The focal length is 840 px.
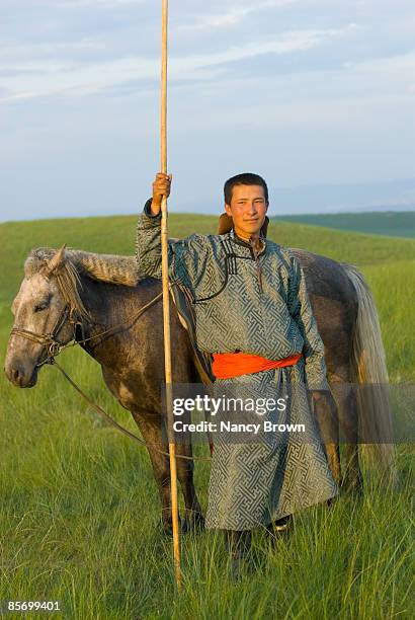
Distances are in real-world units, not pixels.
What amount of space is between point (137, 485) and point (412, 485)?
1800mm

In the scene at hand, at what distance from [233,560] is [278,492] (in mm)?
368

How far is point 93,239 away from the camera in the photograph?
113 feet

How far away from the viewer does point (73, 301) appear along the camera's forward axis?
4430 millimetres

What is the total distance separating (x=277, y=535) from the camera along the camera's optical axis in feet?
12.7

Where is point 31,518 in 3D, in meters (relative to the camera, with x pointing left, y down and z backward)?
(1.11, 1.31, -5.30)

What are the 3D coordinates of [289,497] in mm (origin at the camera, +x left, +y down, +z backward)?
(-379, 864, -3865)

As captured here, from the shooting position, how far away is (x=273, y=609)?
3188 millimetres

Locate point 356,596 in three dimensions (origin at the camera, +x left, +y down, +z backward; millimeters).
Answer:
(-582, 1115, -3277)

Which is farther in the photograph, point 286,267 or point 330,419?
point 330,419

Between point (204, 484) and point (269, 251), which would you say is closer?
point (269, 251)

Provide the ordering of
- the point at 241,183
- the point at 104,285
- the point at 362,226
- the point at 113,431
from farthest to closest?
the point at 362,226 > the point at 113,431 > the point at 104,285 > the point at 241,183

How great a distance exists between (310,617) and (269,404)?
993mm

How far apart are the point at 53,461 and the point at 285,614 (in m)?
3.21

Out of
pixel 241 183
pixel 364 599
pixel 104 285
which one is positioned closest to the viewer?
pixel 364 599

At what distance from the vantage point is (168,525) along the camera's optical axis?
4855 millimetres

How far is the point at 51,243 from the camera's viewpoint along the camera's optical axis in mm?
33750

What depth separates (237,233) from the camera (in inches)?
153

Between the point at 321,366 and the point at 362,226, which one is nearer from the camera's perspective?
the point at 321,366

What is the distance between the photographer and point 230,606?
3.20m

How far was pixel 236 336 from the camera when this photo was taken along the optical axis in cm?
379

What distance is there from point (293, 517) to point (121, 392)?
1371 mm

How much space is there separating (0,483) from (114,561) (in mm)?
2042
